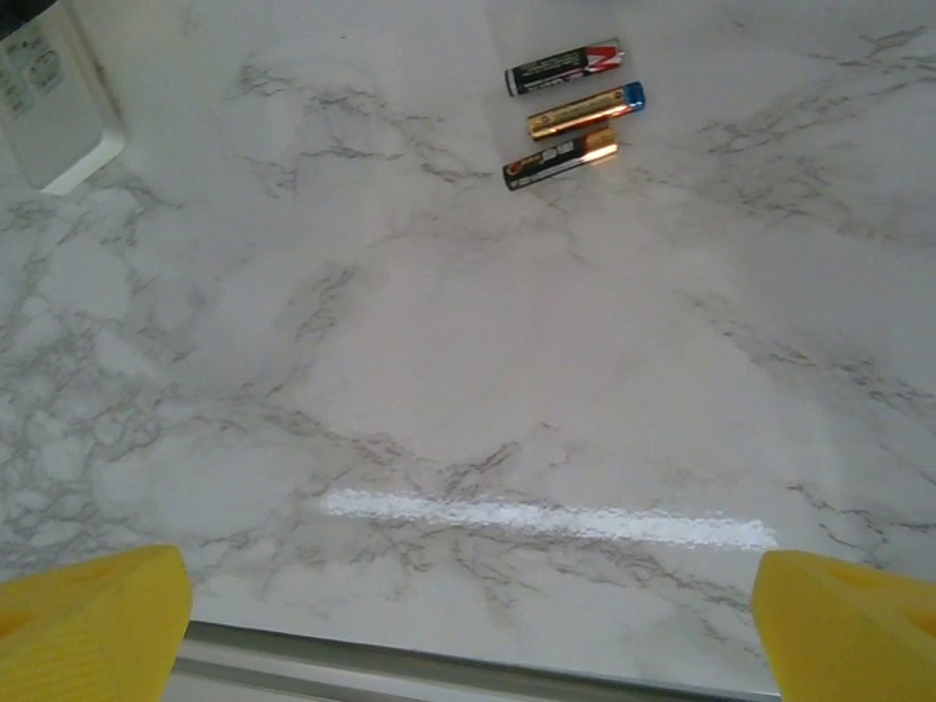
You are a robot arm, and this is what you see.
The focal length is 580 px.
If a visual-servo error is the battery at <582, 62>'s pixel position minus the white remote's, does the x part of that error point left or right? right
Stitching this image onto the left end of a panorama, would the white remote sit nearer the stitch line than the far edge? no
